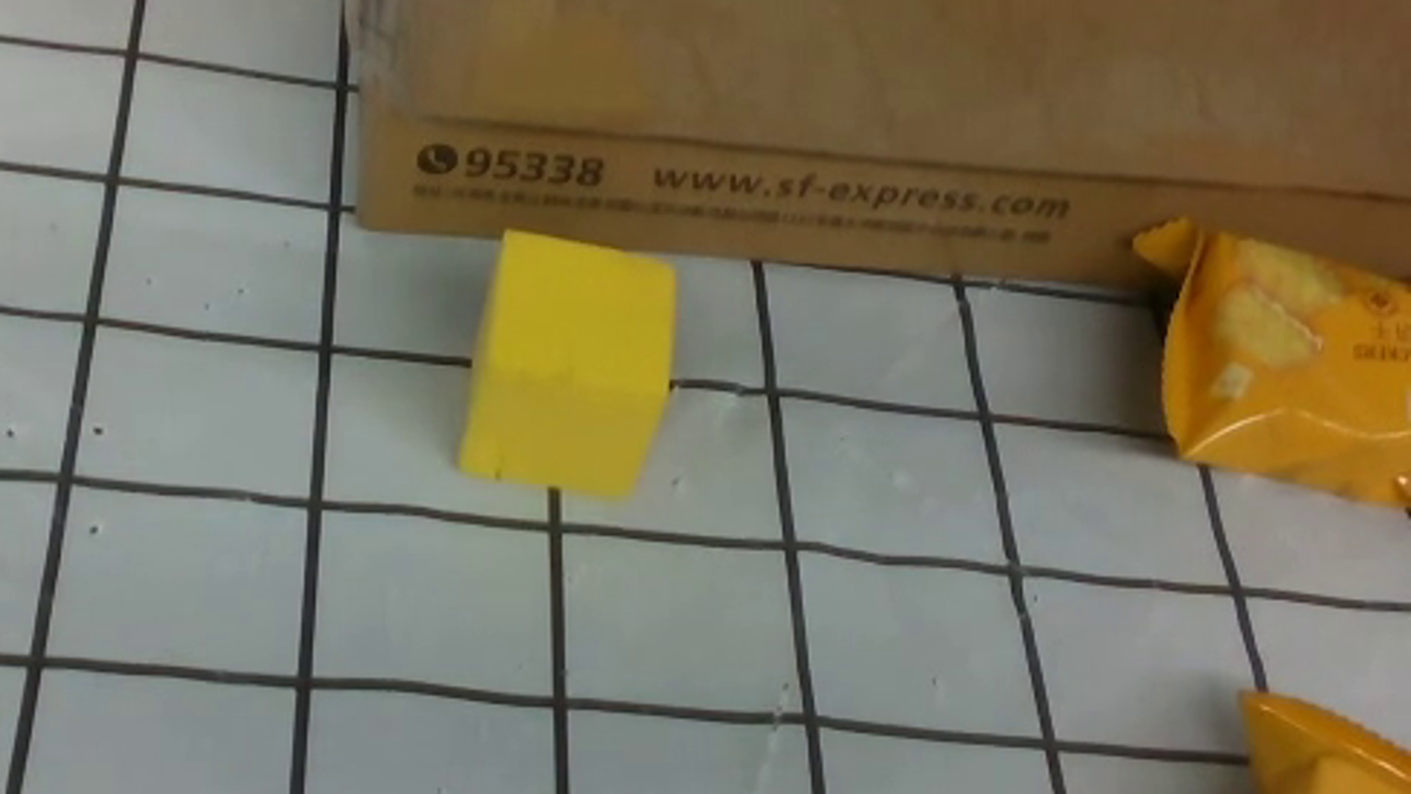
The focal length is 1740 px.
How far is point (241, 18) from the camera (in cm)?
42.5
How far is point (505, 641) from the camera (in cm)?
33.8
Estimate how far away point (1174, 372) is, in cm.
37.9
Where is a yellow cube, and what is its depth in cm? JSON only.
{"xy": [569, 363], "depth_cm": 33.5}
